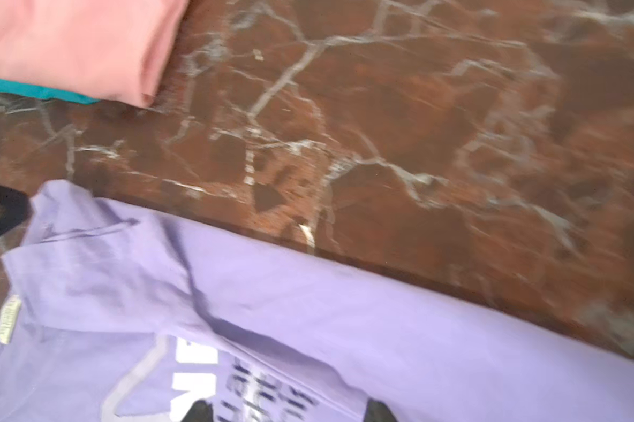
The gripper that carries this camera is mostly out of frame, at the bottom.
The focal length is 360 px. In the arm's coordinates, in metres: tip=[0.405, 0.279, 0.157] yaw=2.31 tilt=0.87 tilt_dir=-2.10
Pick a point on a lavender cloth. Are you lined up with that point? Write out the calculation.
Lavender cloth: at (170, 312)
Where the gripper would land if lowered vertically: (358, 378)
Error right in the image ≈ -0.130 m
Error up in the image ≈ 0.041 m
Image right, in the arm's axes = (cos(yaw), sin(yaw)) = (cos(2.31), sin(2.31)) = (-0.674, 0.739)
Image up, in the arm's axes = (-sin(yaw), cos(yaw)) = (-0.739, -0.674)
Move = error right · image right + error up · image up = -0.130 · (-0.674, 0.739) + 0.041 · (-0.739, -0.674) = (0.057, -0.124) m
Goal = tip + move = (0.405, 0.279) + (0.057, -0.124) = (0.462, 0.155) m
Distance to move = √(0.057² + (-0.124)²) = 0.136 m
Lined up (within 0.02 m)? 0.136 ≥ 0.02, so no
